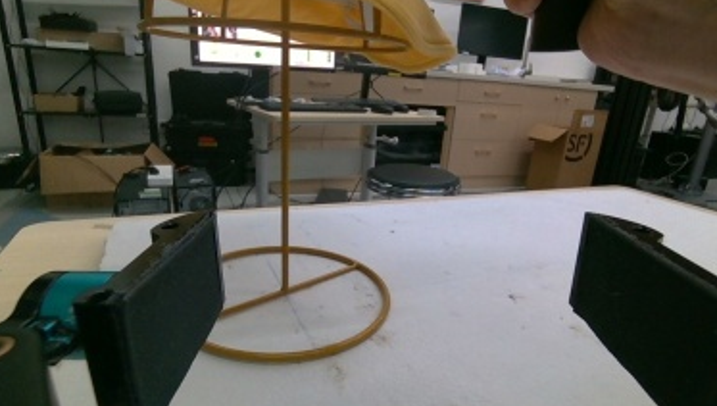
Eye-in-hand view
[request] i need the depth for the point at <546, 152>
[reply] About 299.6 centimeters.
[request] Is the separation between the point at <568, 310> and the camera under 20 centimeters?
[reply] Nope
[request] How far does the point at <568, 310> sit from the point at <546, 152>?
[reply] About 296.1 centimeters apart.
